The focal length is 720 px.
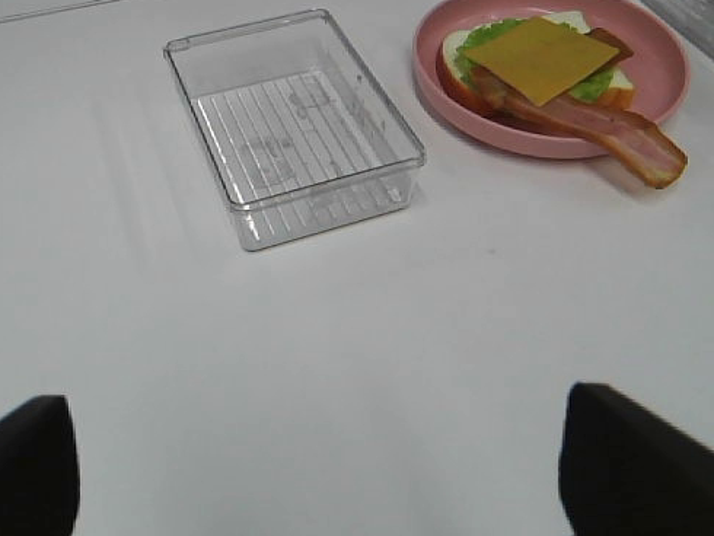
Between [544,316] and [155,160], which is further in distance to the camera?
[155,160]

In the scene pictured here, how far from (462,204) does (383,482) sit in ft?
0.689

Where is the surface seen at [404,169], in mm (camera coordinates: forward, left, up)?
(461, -30, 63)

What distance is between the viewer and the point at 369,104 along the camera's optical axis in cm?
52.7

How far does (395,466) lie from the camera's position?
378mm

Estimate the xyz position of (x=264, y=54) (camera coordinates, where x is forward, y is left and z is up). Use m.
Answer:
(0.571, 0.074, 0.171)

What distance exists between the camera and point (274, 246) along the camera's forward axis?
472 mm

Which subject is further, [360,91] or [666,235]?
[360,91]

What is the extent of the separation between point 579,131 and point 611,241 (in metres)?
0.080

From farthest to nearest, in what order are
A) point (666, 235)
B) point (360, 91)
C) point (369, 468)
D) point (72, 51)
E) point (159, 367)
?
point (72, 51) > point (360, 91) > point (666, 235) > point (159, 367) > point (369, 468)

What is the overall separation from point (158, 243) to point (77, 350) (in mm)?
90

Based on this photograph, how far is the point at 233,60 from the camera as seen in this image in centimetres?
56.4

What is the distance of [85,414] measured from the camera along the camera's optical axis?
389 mm

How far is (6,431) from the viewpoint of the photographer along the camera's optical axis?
3.90 inches

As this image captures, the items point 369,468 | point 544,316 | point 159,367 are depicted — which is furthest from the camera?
point 544,316

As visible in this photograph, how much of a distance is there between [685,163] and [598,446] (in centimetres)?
43.4

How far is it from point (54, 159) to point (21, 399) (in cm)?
19.9

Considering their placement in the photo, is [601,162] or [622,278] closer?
[622,278]

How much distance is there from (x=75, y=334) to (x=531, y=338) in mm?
270

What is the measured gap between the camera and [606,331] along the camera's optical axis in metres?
0.439

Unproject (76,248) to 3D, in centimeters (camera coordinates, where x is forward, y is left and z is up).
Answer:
(46.4, 18.4, 1.3)

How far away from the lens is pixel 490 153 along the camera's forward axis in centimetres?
53.7

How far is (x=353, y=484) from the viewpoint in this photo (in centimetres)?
37.1
